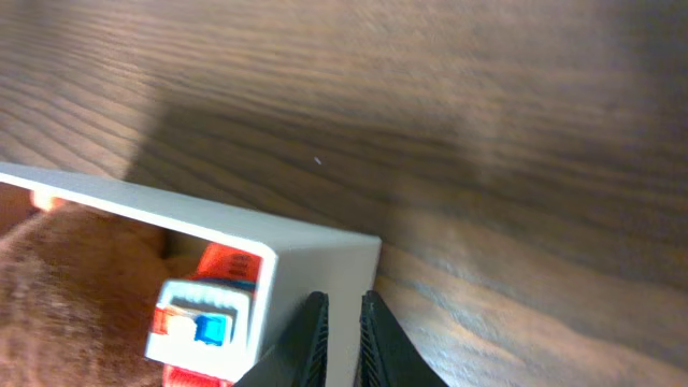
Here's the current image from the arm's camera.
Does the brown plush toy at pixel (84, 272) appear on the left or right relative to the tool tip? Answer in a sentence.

To line up with the brown plush toy at pixel (84, 272), the gripper must shift left.

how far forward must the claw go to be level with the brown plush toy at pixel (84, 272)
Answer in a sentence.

Along the tool axis, the brown plush toy at pixel (84, 272) sits beyond the tool tip by 44 mm.

